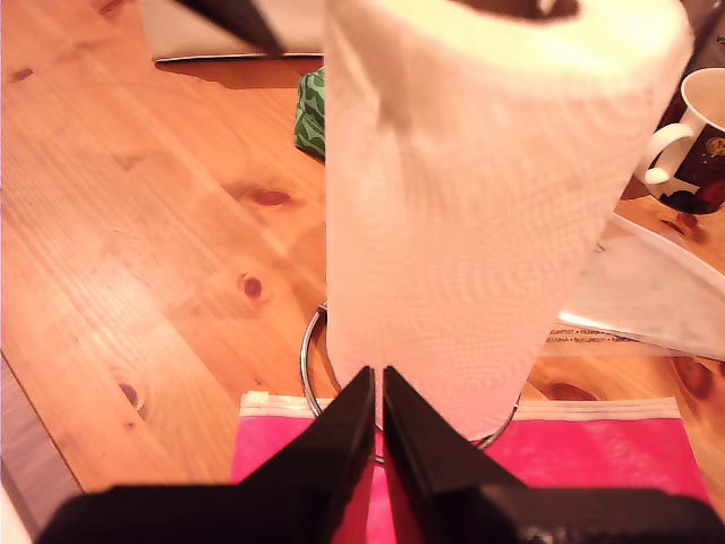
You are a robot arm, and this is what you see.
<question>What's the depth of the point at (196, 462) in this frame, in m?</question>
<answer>Estimated at 0.279 m.</answer>
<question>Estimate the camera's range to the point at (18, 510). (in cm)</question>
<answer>It's roughly 26.2 cm from the lens.</answer>
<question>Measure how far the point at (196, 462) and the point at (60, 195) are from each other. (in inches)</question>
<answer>Estimated: 9.5 in.</answer>
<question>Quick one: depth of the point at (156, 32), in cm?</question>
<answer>I'd say 46.7 cm.</answer>
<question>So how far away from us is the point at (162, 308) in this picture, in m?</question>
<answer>Its depth is about 0.335 m.</answer>
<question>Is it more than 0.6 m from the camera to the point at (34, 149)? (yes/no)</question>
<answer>no</answer>
